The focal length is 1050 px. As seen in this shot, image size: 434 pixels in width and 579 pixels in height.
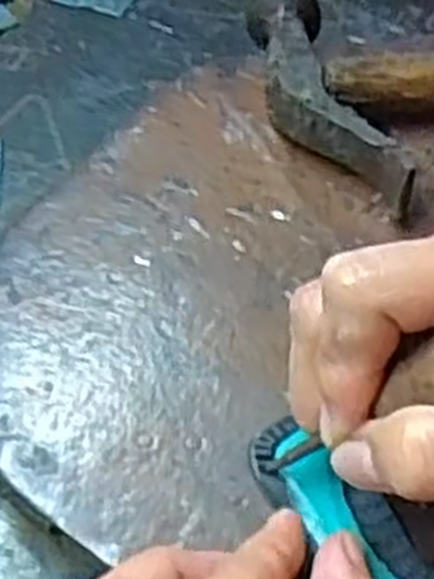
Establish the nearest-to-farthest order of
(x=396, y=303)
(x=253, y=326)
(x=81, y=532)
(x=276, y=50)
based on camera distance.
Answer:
(x=396, y=303) < (x=81, y=532) < (x=253, y=326) < (x=276, y=50)

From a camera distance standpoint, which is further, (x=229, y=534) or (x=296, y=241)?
(x=296, y=241)

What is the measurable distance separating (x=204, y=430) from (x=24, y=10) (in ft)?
0.783

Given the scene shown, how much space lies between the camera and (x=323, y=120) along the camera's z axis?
36.3cm

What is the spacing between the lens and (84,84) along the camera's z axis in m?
0.429

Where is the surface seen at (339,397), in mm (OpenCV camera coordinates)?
(30, 26, 254)

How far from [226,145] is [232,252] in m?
0.053

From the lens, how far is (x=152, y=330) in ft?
1.070

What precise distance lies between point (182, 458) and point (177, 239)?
8.4 cm

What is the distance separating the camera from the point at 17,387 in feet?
1.015

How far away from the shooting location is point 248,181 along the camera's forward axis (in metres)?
0.370

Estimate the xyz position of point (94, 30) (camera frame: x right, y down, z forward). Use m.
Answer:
(-0.052, -0.110, 0.452)

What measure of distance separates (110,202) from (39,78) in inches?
3.78

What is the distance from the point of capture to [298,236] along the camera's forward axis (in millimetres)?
351

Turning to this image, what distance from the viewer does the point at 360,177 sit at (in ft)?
1.205

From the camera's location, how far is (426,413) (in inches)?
9.55

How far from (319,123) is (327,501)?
0.139m

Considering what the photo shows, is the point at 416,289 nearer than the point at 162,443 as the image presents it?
Yes

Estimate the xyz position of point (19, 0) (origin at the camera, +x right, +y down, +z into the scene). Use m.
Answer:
(-0.086, -0.125, 0.462)

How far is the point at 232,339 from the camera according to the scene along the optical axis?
0.324 m

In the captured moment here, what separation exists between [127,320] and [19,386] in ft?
0.134

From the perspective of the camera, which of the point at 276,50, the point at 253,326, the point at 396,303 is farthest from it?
the point at 276,50

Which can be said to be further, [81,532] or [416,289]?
[81,532]
